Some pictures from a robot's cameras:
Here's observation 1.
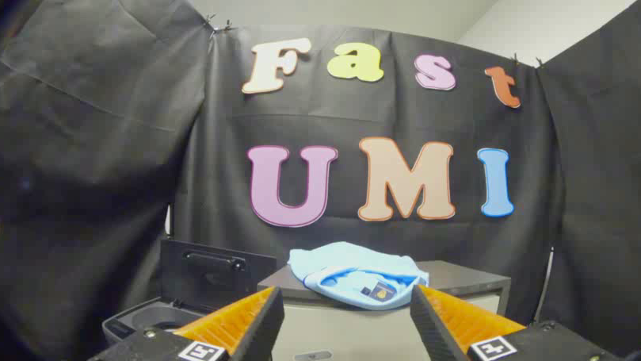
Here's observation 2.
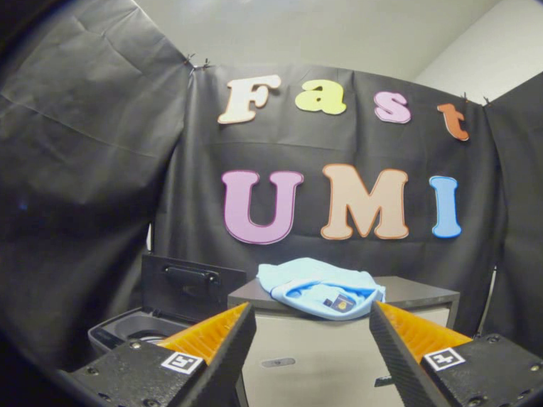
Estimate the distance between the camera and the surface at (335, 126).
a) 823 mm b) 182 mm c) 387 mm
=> a
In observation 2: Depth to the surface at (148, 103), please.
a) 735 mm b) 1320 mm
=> a
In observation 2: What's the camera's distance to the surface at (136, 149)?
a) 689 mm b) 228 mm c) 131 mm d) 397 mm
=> a
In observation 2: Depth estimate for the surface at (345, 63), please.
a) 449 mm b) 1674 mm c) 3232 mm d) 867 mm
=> b
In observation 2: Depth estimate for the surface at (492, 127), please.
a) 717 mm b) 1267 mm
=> a
